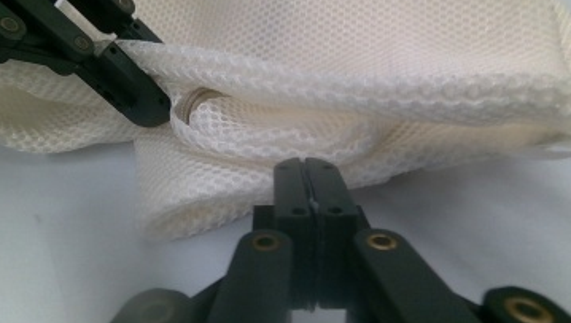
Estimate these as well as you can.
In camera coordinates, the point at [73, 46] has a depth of 12.4 centimetres.
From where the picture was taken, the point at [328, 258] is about 7.7 centimetres away.
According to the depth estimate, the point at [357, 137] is 12.0 centimetres from the camera.
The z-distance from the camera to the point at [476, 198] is 16.0 centimetres.
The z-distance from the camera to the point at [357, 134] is 11.9 centimetres.
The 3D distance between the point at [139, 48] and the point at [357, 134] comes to 9.8 centimetres.
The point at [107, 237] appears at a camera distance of 15.2 centimetres.
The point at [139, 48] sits 14.4 centimetres from the camera.
